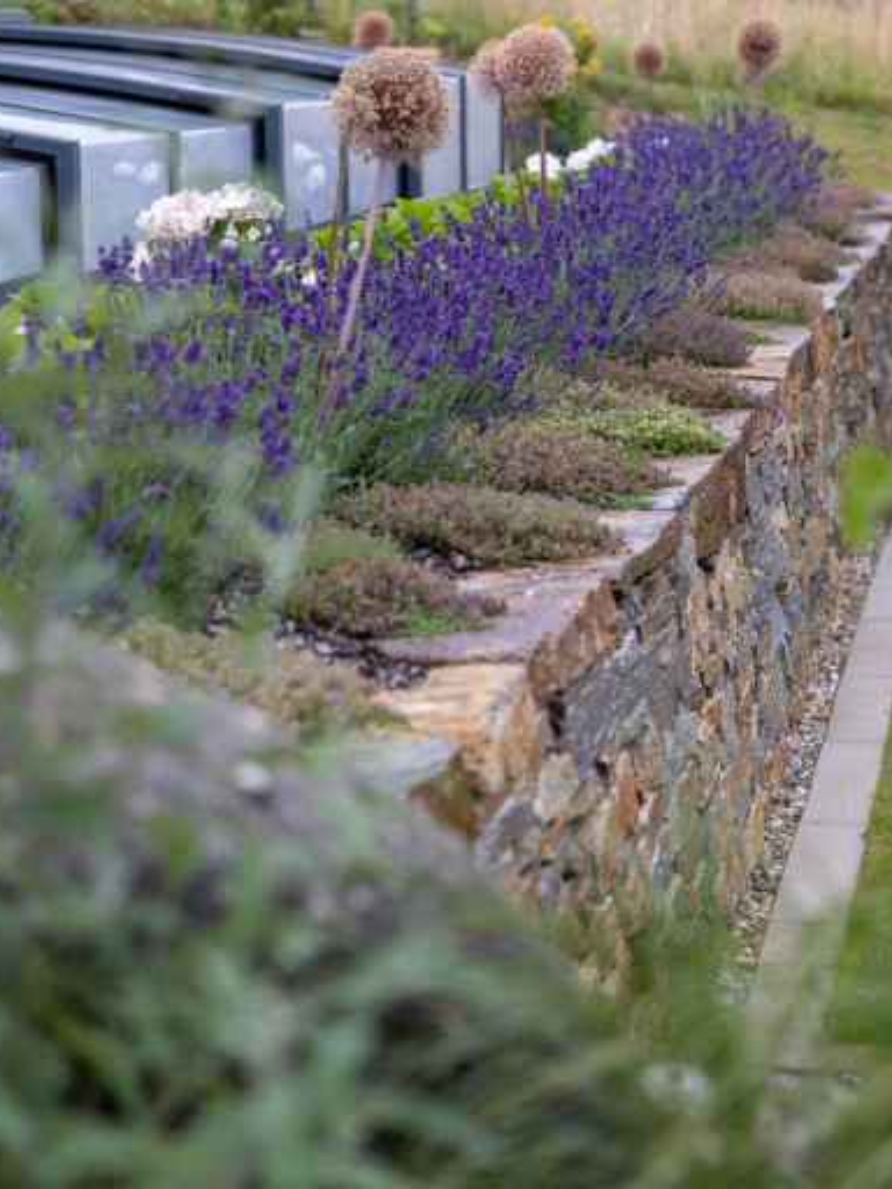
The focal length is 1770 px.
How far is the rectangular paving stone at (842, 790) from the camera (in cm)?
502.0
